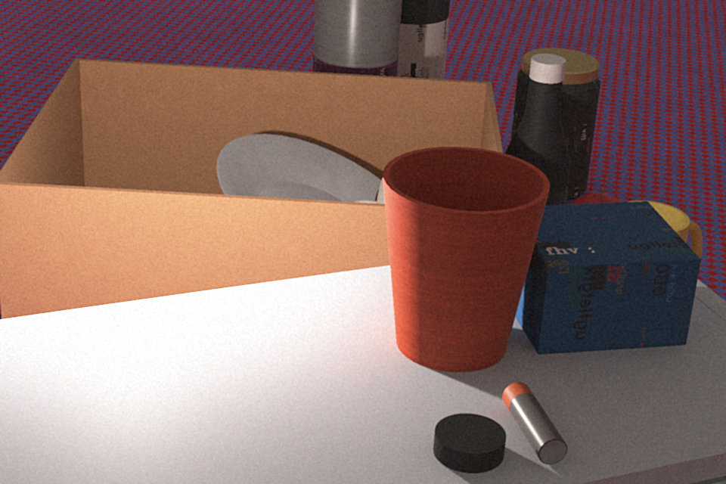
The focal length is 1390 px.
Operator: Looking at this photo, what's the depth of the cup @ (x=460, y=251)? Report lengths in cm.
Robot: 66.8
Operator: distance from camera to the battery @ (x=535, y=423)? Report lengths in cm.
Robot: 64.6
Operator: what is distance of the spot at (x=315, y=459) to the camera
Report lengths in cm.
Robot: 63.5
Operator: Please compute the straight-line distance between the spot at (x=448, y=283) and the box @ (x=607, y=280). Report lengths in cm.
Robot: 9.3
Operator: Is the gap between the camera and the box @ (x=607, y=280) smaller than 100 centimeters? (yes/no)
Robot: yes
Operator: Calculate the distance from the cup @ (x=460, y=251) to the cap @ (x=469, y=443). Report lengths in cm.
Robot: 9.4
Operator: The cap @ (x=469, y=443) is how far from the camera? Report lengths in cm.
Robot: 63.3
